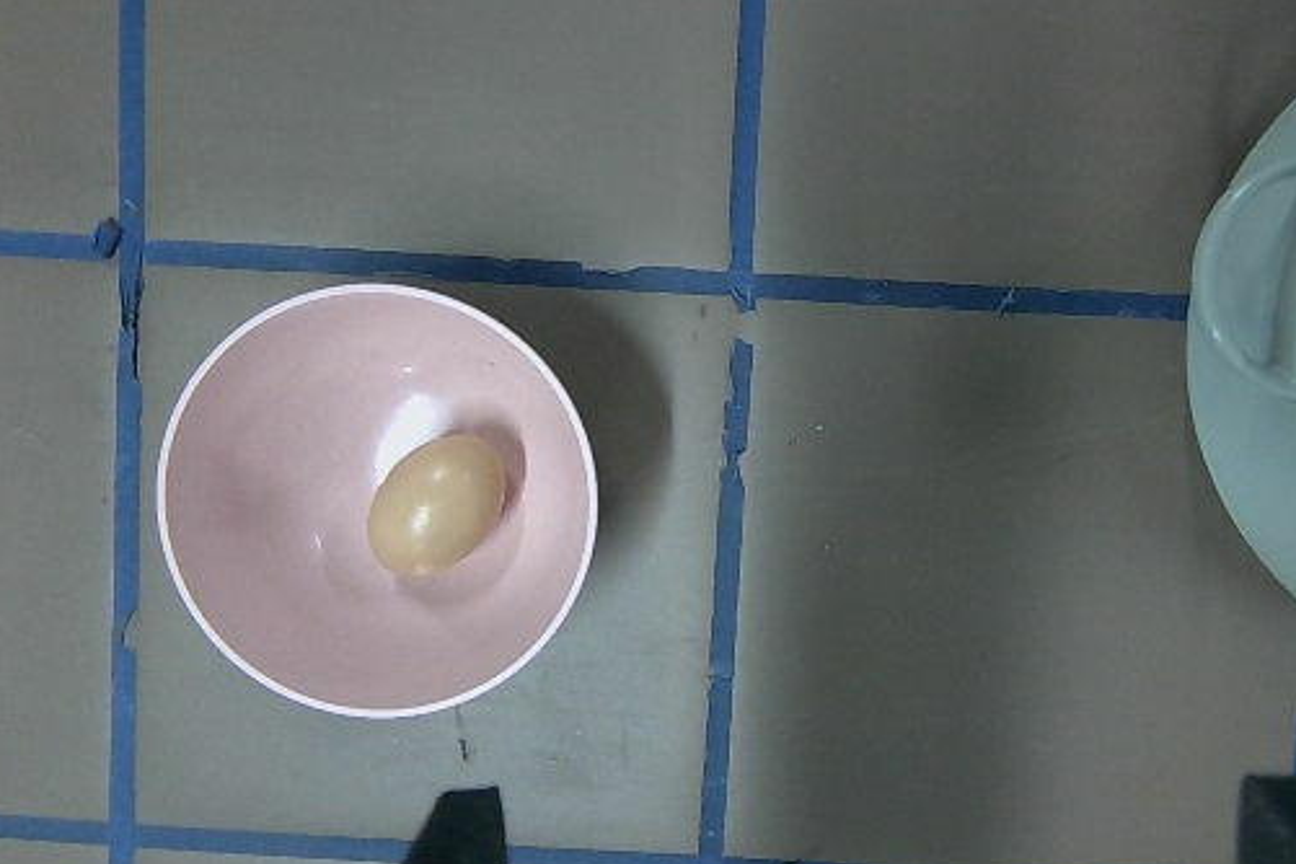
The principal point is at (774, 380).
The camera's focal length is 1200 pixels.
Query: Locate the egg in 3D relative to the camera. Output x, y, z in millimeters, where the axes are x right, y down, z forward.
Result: [-123, 44, 437]
